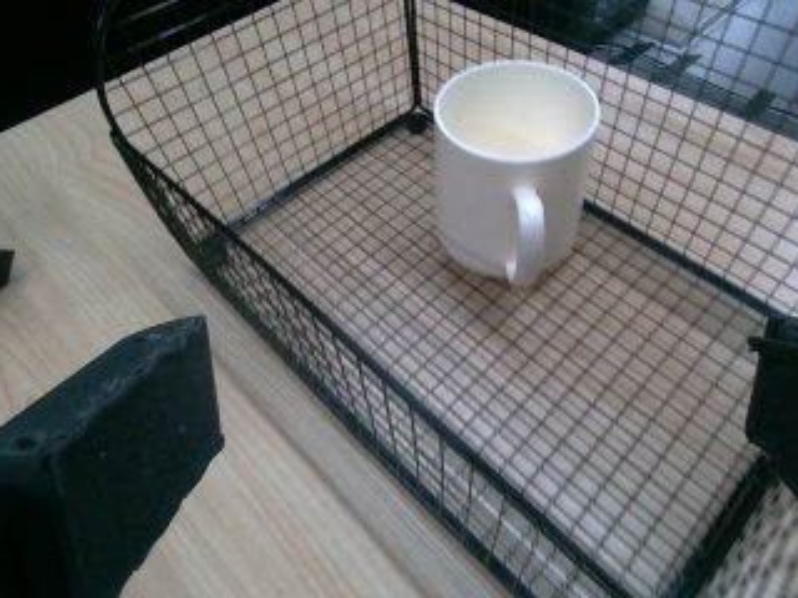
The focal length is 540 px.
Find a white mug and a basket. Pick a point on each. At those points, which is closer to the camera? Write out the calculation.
White mug: at (514, 108), depth ≈ 30.5 cm
Basket: at (544, 404), depth ≈ 27.2 cm
Comparison: 27.2 < 30.5
Closer: basket
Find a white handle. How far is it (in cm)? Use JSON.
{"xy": [527, 265], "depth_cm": 25.2}
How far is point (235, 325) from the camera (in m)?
0.314
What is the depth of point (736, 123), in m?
0.397
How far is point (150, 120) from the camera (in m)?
0.436
